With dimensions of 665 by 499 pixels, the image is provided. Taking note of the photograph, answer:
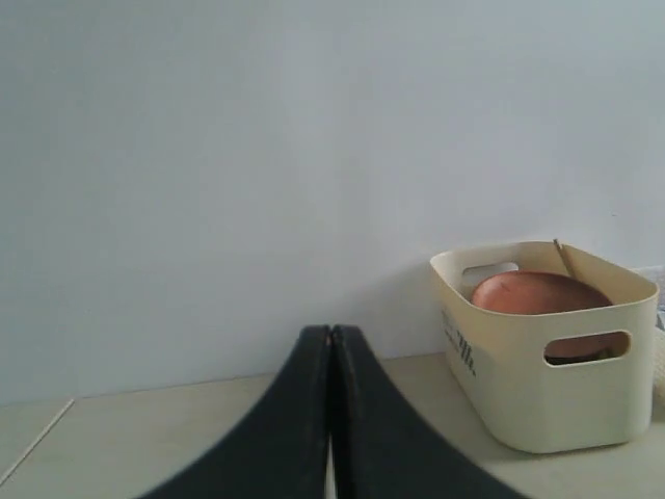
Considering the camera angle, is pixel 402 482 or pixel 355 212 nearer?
pixel 402 482

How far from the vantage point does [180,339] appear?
0.689 meters

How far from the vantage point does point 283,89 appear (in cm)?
61.5

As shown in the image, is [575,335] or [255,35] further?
[255,35]

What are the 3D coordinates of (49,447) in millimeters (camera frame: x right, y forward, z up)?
(-325, 598, -256)

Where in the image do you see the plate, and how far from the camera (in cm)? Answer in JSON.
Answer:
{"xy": [539, 294], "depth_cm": 58.7}

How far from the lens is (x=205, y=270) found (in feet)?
2.190

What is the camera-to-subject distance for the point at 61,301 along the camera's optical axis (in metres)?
0.675

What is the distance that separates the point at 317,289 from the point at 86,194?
313 millimetres

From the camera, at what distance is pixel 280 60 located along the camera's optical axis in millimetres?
608

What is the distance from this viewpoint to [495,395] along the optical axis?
486 mm

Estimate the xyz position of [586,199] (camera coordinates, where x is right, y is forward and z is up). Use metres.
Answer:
(0.325, 0.653, 0.034)

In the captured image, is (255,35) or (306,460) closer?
(306,460)

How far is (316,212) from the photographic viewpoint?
65.1 centimetres

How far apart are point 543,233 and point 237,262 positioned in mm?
398

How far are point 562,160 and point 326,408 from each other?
0.632 m

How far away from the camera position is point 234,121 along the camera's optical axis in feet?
2.044

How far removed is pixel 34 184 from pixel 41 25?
187 millimetres
